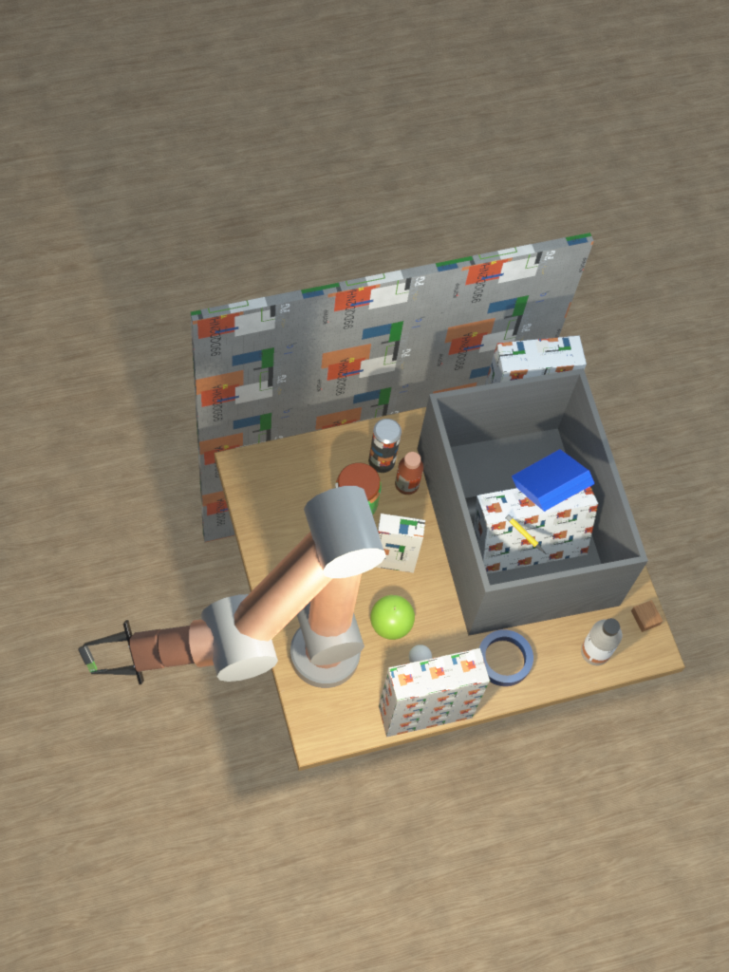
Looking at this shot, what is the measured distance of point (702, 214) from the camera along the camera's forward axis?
160.19 inches

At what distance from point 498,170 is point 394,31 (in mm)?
554

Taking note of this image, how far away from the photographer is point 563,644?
9.154 ft

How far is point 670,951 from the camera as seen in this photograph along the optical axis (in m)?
3.20

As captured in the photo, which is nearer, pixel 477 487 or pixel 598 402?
pixel 477 487

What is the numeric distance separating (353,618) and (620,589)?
1.692 feet

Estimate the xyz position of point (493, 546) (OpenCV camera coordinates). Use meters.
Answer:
(0.238, 0.111, 2.757)

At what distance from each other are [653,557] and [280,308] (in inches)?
52.68

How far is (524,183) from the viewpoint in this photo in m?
4.07

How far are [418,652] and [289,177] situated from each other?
1.76m

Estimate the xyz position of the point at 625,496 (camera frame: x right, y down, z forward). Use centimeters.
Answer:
(47.0, 2.0, 268.7)

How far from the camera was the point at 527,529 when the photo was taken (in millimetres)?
2742

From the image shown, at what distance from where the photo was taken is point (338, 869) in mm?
3226

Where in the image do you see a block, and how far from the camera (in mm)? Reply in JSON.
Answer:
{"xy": [646, 616], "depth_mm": 2802}

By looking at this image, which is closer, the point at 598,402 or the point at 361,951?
the point at 361,951

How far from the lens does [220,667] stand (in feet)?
7.57

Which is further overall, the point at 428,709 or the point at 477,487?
the point at 477,487

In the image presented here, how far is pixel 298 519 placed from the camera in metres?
2.86
